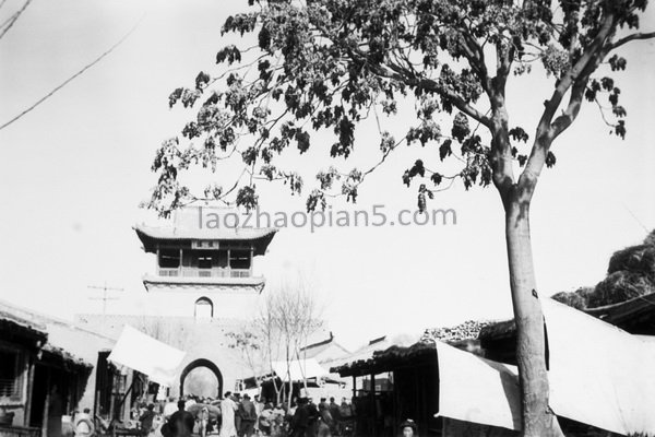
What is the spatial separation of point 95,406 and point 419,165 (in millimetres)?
14392

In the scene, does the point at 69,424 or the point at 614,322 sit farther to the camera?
the point at 69,424

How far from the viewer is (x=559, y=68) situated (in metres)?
6.98

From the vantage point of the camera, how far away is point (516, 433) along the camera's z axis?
9.50 m

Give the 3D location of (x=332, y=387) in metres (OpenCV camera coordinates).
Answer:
(0.21, 7.30, 32.62)

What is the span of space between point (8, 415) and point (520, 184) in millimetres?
8298

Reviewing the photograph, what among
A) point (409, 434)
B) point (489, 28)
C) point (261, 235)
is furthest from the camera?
point (261, 235)

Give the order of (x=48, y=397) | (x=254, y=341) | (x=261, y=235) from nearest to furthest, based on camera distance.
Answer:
(x=48, y=397) < (x=254, y=341) < (x=261, y=235)

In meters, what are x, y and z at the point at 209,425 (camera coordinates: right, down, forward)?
(-3.45, 6.02, 21.92)

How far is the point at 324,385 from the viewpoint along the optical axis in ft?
102

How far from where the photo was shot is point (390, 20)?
278 inches

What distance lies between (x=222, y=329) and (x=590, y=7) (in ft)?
109

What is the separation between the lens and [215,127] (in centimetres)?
755

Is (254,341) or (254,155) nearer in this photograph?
(254,155)

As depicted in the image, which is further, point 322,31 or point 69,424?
point 69,424

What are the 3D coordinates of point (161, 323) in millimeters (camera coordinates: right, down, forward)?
(-8368, 5295, 37875)

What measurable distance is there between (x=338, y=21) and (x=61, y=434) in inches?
474

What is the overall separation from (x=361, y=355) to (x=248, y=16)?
12469 mm

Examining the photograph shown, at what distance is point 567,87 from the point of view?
23.9ft

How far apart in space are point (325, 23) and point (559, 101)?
2.39 m

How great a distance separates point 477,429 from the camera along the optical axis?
9453 mm

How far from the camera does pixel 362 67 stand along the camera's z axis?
24.4 ft

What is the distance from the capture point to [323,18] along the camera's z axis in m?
7.33
